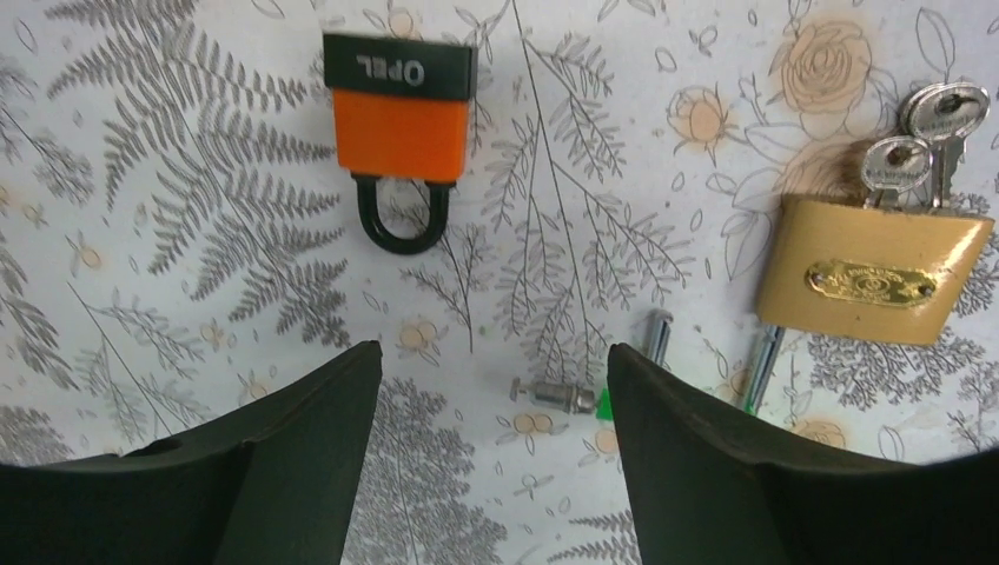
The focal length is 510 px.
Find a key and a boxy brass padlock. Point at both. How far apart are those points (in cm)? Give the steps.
Key: pixel (945, 111), depth ≈ 15.5 cm
Boxy brass padlock: pixel (868, 270), depth ≈ 16.2 cm
Gap in the image plane ≈ 5.2 cm
Depth gap = 16.2 - 15.5 = 0.7 cm
Straight-line distance = sqrt(gap in the image plane^2 + depth gap^2) = sqrt(5.2^2 + 0.7^2) = 5.2 cm
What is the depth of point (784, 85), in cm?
16.0
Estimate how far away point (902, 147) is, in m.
0.155
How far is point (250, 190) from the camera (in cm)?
19.2
